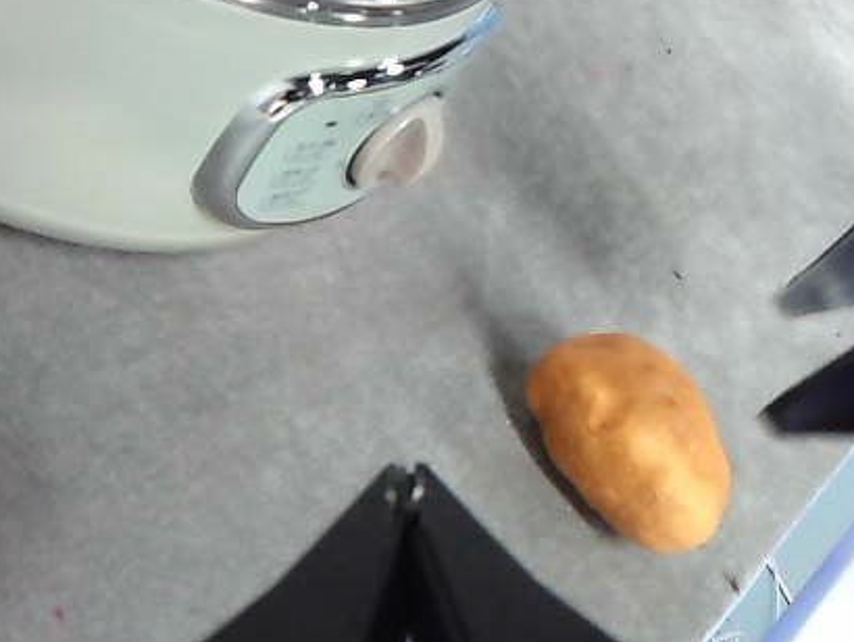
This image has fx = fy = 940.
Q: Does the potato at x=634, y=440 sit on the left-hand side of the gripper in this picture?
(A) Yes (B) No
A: (B)
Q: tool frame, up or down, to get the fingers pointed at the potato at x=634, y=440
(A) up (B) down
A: (B)
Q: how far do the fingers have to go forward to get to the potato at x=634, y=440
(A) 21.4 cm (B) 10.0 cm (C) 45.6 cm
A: (A)
